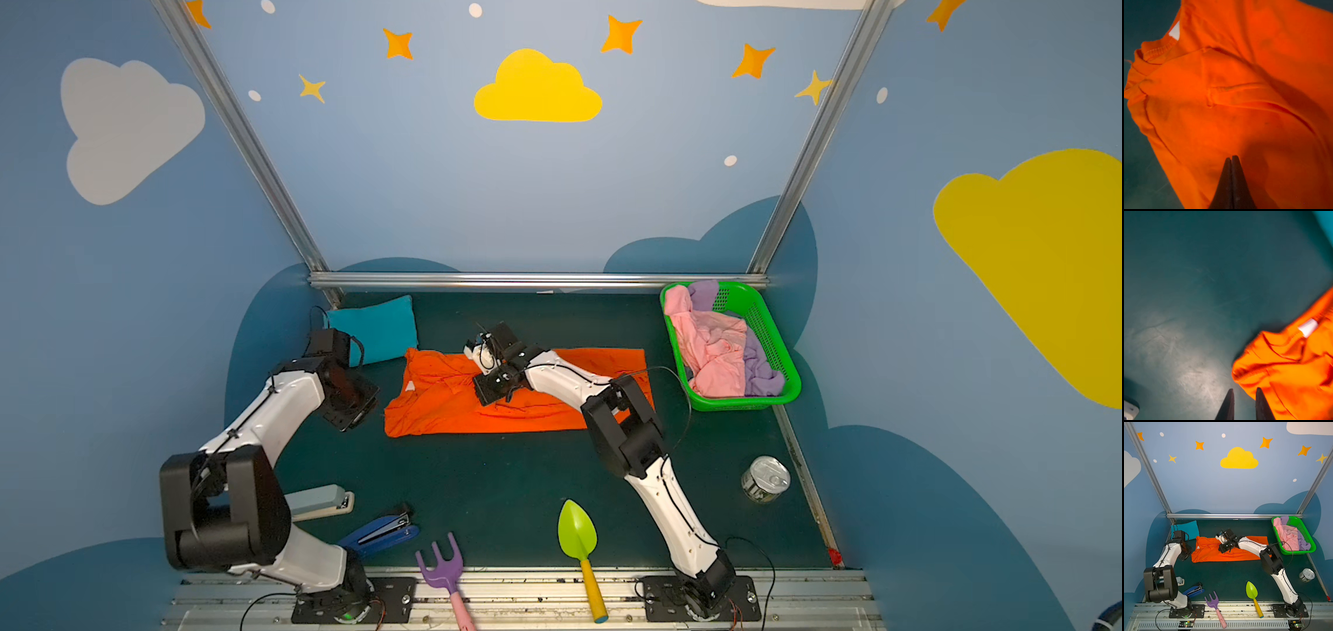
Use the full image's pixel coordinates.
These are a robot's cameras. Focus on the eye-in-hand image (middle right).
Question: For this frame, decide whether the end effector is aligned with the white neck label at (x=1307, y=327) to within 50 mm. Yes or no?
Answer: no

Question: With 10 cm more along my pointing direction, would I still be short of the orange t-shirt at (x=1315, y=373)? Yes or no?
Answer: no

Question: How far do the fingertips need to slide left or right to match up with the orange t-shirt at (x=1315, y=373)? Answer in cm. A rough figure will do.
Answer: 12 cm to the right

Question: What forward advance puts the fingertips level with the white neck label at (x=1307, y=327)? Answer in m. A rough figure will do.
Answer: 0.10 m

